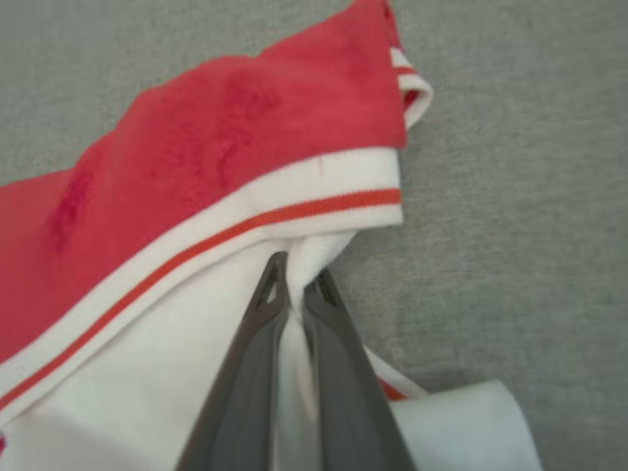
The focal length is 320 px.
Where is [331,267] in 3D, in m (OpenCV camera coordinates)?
(0.005, 0.010, 0.104)

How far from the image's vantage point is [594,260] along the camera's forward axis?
95 millimetres

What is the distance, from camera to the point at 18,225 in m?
0.113

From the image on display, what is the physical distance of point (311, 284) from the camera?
0.294 ft

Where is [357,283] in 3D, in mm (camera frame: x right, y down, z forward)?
(13, 15, 102)

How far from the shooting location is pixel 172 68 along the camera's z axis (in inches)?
5.10

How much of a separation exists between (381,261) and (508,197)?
0.042 m

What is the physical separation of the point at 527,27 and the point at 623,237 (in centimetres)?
7.5

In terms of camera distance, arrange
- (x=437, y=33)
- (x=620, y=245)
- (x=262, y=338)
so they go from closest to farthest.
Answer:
(x=262, y=338)
(x=620, y=245)
(x=437, y=33)

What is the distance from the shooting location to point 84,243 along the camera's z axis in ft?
0.345

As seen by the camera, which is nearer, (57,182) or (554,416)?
(554,416)

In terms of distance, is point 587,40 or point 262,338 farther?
point 587,40

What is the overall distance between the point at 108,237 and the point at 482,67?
13.9 centimetres

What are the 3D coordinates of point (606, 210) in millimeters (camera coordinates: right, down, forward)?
(84, -7, 97)

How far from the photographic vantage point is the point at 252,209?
0.094 metres

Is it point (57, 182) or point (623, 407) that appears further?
point (57, 182)

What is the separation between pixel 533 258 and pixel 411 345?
43 millimetres

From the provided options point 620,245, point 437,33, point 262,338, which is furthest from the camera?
point 437,33

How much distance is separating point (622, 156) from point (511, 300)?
0.055m

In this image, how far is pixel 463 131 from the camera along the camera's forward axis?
10.7 centimetres

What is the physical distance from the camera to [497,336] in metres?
0.095

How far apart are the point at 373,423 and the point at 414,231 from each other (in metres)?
0.061

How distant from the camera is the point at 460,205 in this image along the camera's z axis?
0.337 ft
